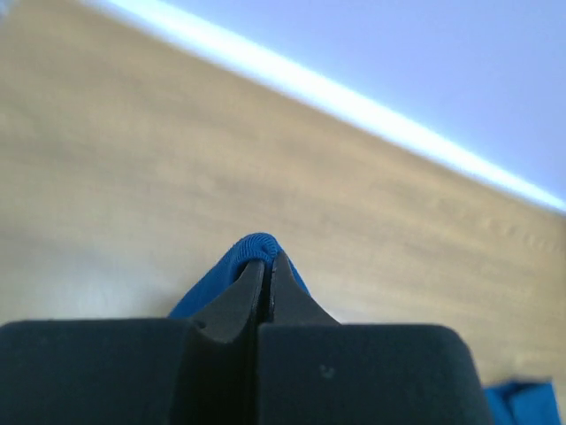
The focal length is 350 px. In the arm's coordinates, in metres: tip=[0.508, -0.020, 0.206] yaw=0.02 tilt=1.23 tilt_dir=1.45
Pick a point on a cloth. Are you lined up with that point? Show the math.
Cloth: pixel (517, 403)
Where the gripper would land if lowered vertically: (203, 299)
Offset right in the picture ≈ 0.363 m
Offset up in the picture ≈ -0.106 m
Picture right, in the arm's axes = (cos(yaw), sin(yaw)) = (cos(0.02), sin(0.02)) = (1.000, 0.020)
Picture up, in the arm's axes = (-sin(yaw), cos(yaw)) = (-0.020, 1.000)
Move = offset right · picture right + offset up · picture up = 0.363 · (1.000, 0.020) + (-0.106) · (-0.020, 1.000) = (0.365, -0.099) m
New position = tip + move = (0.508, -0.020) + (0.365, -0.099) = (0.873, -0.119) m
Length of the move = √(0.365² + (-0.099)²) = 0.378 m
Lined up (within 0.02 m)? 0.378 ≥ 0.02, so no
